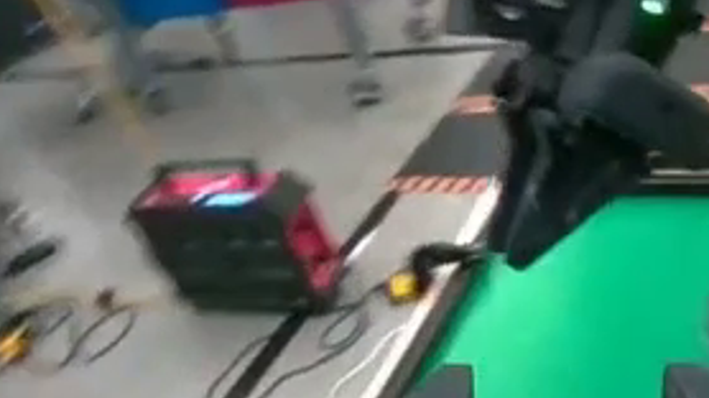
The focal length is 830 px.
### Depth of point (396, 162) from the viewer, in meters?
I'd say 2.957 meters.

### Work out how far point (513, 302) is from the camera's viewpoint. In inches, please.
It's roughly 31.1 inches from the lens.

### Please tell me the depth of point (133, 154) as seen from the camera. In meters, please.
I'd say 3.819 meters.

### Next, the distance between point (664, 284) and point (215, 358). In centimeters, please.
Approximately 180.7 centimeters.

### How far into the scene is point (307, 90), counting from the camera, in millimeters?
Roughly 3770 millimeters.

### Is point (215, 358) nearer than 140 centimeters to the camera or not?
no

